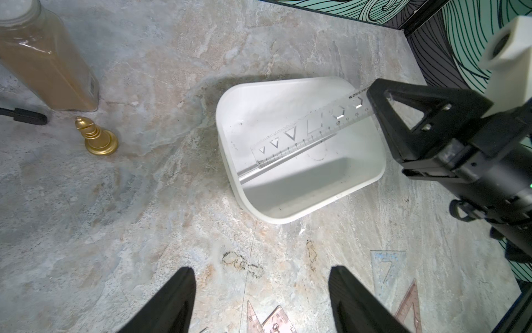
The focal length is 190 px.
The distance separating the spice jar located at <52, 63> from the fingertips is 23 centimeters.
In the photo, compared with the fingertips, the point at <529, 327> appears lower.
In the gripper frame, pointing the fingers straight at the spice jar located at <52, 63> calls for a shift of 17 centimeters left and 9 centimeters up.
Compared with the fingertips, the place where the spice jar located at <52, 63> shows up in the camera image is higher.
